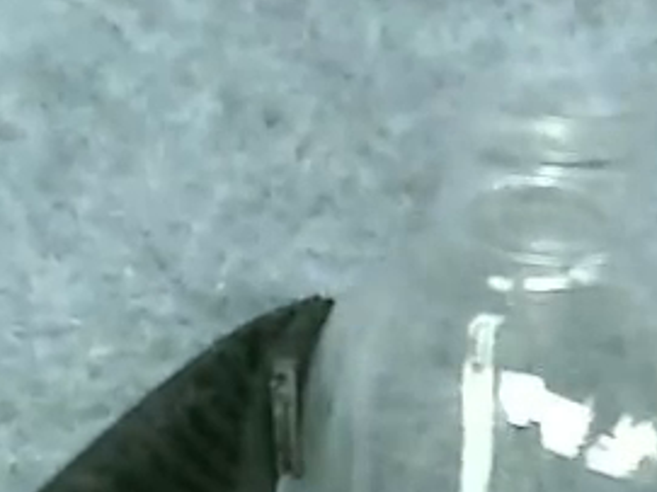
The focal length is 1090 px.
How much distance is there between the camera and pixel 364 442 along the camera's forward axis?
0.122 m

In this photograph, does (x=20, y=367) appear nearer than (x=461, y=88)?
No

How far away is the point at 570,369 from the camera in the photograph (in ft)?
0.381

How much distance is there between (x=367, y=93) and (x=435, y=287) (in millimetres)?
22

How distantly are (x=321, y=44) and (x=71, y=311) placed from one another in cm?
4.3

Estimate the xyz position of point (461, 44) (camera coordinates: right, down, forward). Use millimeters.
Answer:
(14, -21, 112)

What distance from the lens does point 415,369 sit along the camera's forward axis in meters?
0.119

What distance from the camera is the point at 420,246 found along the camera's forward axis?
0.383 ft

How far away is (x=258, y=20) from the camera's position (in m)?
0.113

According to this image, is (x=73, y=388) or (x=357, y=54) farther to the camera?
(x=73, y=388)

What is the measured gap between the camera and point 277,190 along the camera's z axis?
0.121 m

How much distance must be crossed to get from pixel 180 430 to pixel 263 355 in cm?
1.5

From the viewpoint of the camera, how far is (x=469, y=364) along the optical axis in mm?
118

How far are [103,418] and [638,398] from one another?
6.3 cm

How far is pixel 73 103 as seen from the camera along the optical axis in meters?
0.119

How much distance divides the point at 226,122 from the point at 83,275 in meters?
0.025

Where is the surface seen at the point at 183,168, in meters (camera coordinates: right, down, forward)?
(-0.016, -0.009, 0.121)

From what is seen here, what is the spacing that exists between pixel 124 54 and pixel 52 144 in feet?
0.044

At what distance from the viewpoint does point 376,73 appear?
4.50 inches

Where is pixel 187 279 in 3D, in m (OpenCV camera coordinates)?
(-0.016, 0.004, 0.127)
